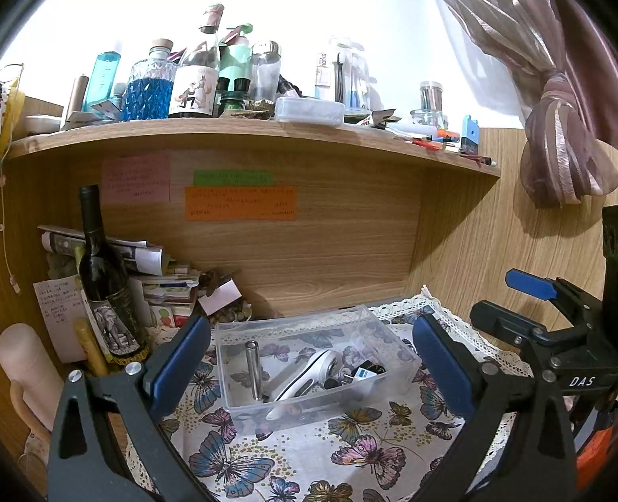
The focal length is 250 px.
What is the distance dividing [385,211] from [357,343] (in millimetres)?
295

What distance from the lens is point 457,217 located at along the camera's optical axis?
1.482ft

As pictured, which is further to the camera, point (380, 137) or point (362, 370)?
point (362, 370)

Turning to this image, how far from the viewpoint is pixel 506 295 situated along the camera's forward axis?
1.112ft

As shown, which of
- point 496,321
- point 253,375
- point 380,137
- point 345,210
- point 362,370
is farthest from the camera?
point 345,210

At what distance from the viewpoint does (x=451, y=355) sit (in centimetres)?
7.3

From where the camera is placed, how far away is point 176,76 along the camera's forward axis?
185 millimetres

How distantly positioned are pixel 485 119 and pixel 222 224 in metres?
0.599

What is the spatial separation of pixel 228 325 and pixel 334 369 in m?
0.182

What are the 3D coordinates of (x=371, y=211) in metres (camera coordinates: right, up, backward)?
(0.137, 0.086, -0.525)

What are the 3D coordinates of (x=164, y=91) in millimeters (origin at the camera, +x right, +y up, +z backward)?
(-157, 169, -188)

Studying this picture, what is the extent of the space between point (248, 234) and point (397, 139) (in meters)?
0.311

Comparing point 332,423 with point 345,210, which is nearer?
point 332,423

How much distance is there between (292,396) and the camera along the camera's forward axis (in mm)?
278

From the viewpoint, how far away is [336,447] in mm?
228

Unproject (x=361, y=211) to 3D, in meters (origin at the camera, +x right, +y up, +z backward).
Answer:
(0.114, 0.084, -0.517)

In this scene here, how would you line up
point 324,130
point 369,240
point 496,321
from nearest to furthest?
point 496,321, point 324,130, point 369,240

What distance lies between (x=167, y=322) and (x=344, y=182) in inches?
16.40

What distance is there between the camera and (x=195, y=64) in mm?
187

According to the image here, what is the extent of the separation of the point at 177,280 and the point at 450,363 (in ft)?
1.214

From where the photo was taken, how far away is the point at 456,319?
44.9 cm

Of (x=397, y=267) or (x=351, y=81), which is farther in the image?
(x=397, y=267)

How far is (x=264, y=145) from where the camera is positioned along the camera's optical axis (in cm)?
32.2
